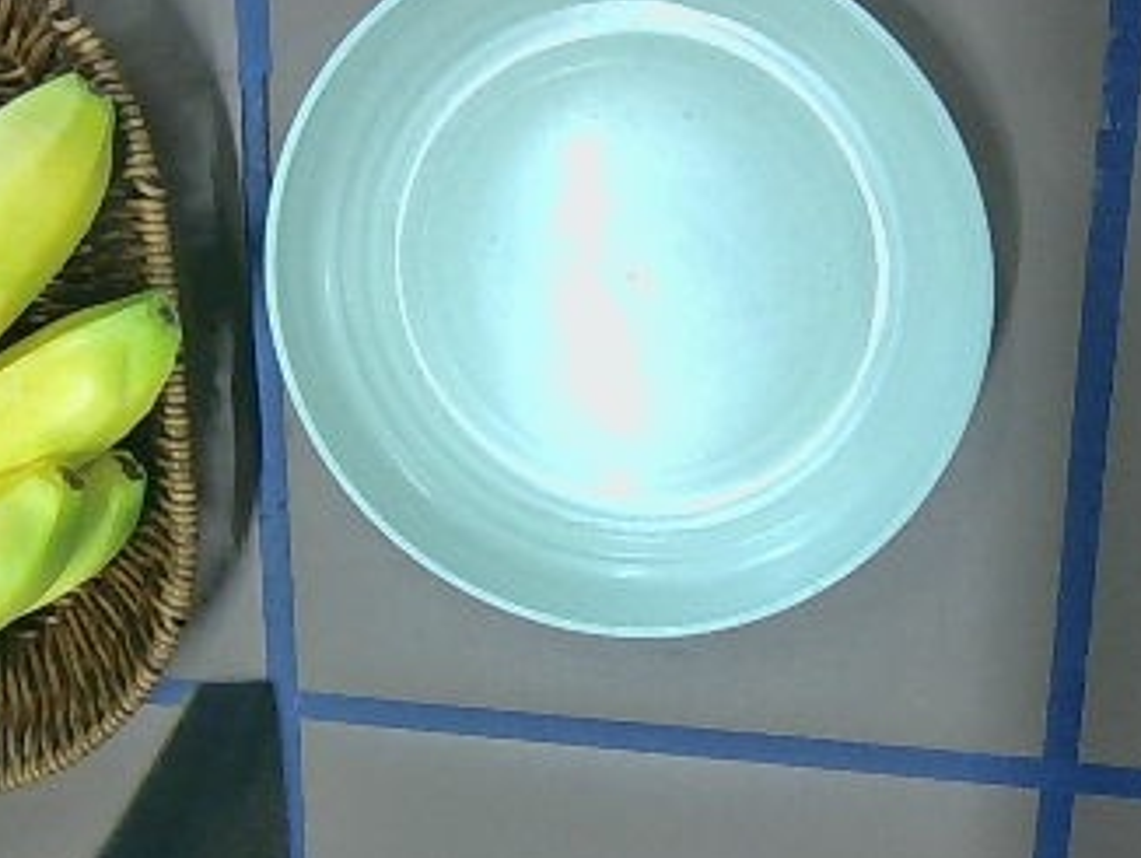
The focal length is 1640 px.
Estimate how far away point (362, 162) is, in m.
0.45
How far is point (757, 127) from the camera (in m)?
0.44
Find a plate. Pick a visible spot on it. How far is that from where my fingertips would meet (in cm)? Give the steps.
Where the fingertips would meet: at (771, 711), depth: about 15.9 cm
Plate: at (631, 250), depth: about 45.2 cm
Forward = object depth - fingertip depth = 45.2 - 15.9 = 29.3 cm
Right of the fingertips: about -1.7 cm
Down from the fingertips: about -5.6 cm
Straight-line distance = sqrt(forward^2 + right^2 + down^2) = sqrt(29.3^2 + (-1.7)^2 + (-5.6)^2) = 29.9 cm
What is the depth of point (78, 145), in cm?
41.7
